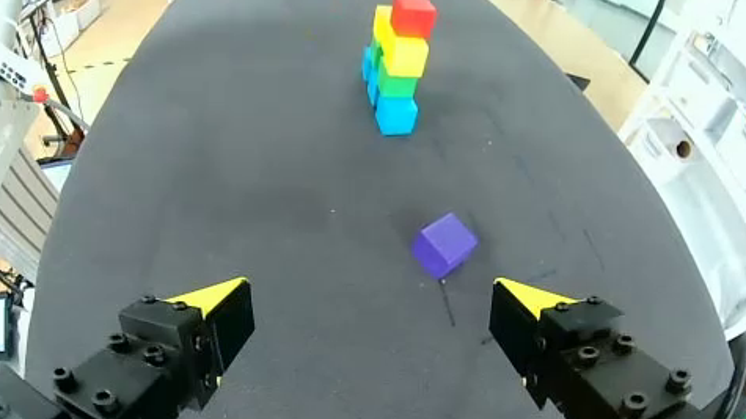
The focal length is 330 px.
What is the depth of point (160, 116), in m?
0.291
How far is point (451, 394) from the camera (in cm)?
16.9
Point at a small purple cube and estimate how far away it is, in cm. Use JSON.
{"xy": [445, 242], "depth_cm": 21.2}
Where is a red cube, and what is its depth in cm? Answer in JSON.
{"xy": [413, 13], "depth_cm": 25.4}
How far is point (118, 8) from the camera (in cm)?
226.6
